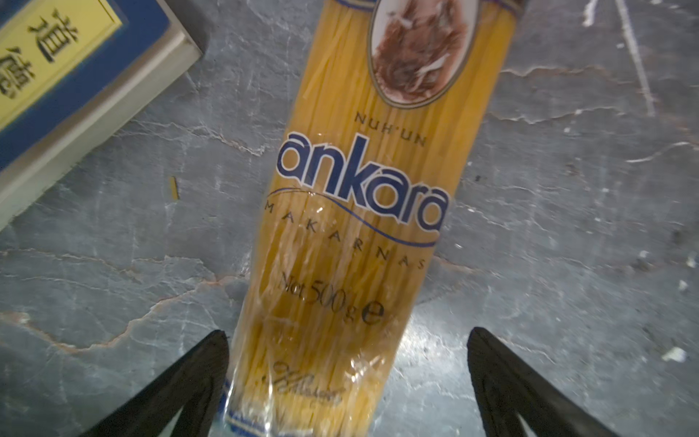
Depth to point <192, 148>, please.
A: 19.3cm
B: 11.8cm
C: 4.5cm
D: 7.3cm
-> B
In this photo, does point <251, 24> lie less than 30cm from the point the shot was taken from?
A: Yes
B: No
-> A
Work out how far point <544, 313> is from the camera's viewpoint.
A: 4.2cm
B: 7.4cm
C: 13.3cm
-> C
